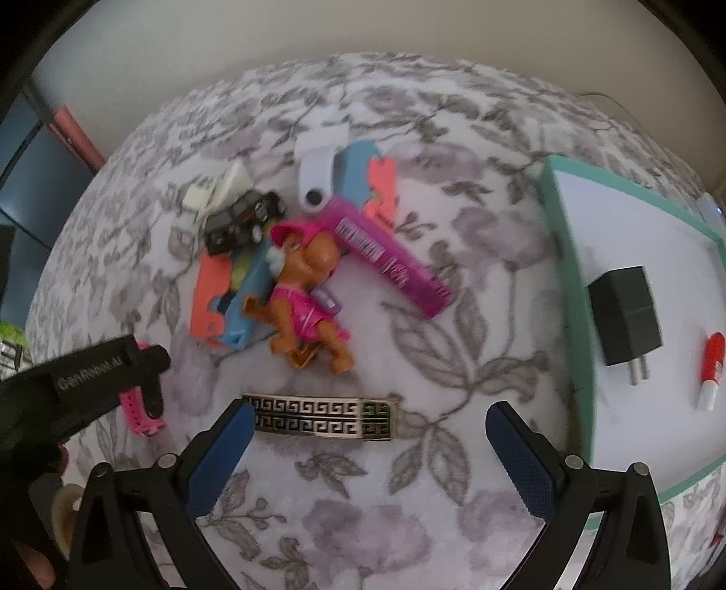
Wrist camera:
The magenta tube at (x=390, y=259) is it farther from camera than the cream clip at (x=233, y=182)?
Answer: No.
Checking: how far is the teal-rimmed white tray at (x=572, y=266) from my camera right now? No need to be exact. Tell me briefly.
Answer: About 5 inches.
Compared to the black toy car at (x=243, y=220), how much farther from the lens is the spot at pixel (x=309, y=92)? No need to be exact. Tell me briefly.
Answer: By about 5 inches.
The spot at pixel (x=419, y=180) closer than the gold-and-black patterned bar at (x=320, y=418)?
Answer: No.
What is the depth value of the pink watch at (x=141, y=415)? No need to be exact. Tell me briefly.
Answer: Its depth is about 5 inches.
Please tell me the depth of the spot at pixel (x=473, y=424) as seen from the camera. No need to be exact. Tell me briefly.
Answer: 5 inches.
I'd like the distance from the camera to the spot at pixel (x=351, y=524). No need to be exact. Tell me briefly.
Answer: Looks like 5 inches.
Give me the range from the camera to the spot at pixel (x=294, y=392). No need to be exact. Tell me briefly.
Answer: The spot at pixel (x=294, y=392) sits about 6 inches away.
